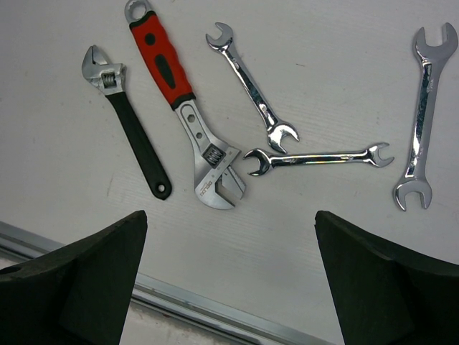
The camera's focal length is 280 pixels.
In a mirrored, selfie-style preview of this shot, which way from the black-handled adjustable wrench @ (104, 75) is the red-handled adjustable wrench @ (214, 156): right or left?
left
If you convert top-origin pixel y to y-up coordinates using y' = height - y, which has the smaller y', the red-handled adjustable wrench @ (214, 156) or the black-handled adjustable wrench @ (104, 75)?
the red-handled adjustable wrench
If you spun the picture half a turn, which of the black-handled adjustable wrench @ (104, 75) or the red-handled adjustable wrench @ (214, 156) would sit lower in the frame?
the black-handled adjustable wrench
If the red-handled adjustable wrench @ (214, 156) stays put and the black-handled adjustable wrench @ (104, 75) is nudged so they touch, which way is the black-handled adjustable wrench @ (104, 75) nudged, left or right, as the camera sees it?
right
